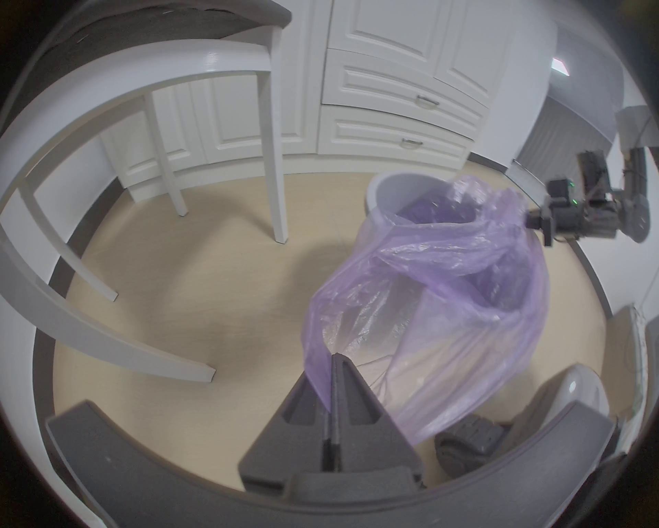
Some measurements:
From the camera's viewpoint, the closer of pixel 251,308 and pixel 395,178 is pixel 395,178.
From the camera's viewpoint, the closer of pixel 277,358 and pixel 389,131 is pixel 277,358.
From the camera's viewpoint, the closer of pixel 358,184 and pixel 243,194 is pixel 243,194.
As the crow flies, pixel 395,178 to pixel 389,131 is 554 millimeters.
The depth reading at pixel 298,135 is 527 millimeters.
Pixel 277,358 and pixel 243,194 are 523 millimeters apart.
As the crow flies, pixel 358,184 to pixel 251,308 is 575 millimeters.
